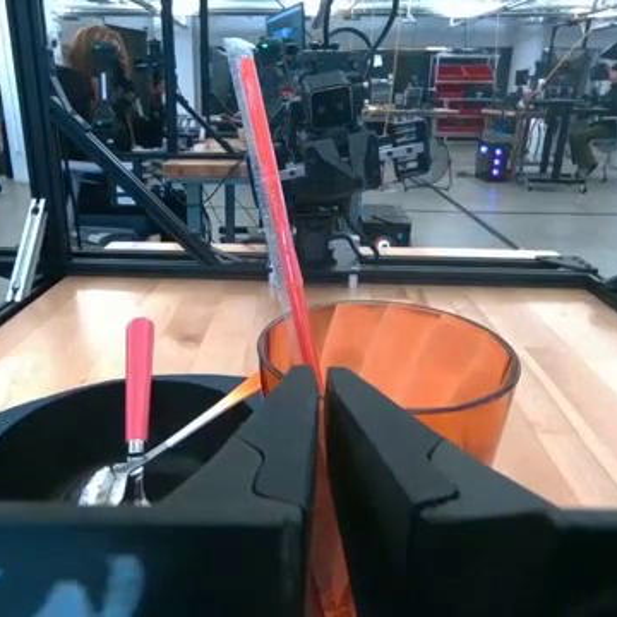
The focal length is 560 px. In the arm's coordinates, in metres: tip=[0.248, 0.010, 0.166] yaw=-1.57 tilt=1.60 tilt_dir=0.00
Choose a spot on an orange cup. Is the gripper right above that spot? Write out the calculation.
Orange cup: at (437, 362)
Going straight down, the gripper lands: below the image
Offset right in the image ≈ 0.058 m
Offset up in the image ≈ 0.108 m
Image right, in the arm's axes = (cos(yaw), sin(yaw)) = (cos(-1.57), sin(-1.57)) = (0.001, -1.000)
Image up, in the arm's axes = (-sin(yaw), cos(yaw)) = (1.000, 0.001)
Move = offset right * image right + offset up * image up = 0.058 * (0.001, -1.000) + 0.108 * (1.000, 0.001) = (0.108, -0.058) m
New position = tip + move = (0.248, 0.010) + (0.108, -0.058) = (0.356, -0.048) m
Length of the move = sqrt(0.108^2 + (-0.058)^2) = 0.123 m
Lined up (within 0.02 m)? 0.123 >= 0.02, so no
